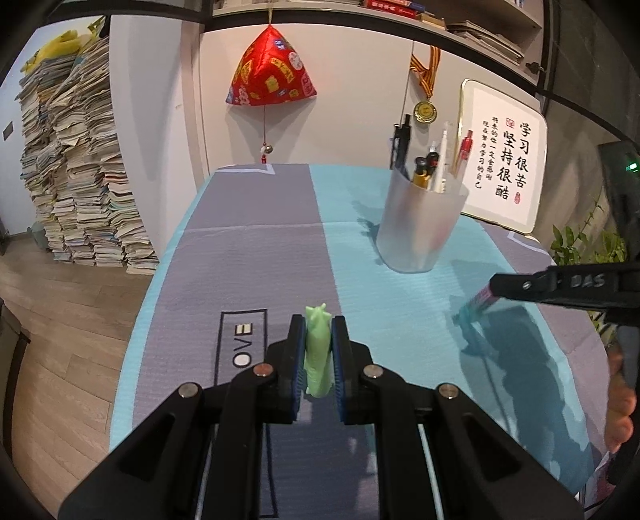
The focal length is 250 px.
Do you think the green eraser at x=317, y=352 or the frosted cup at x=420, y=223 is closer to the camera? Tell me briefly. That's the green eraser.
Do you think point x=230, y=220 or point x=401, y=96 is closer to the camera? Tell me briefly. That's point x=230, y=220.
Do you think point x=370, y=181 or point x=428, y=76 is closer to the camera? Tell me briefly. That's point x=370, y=181.
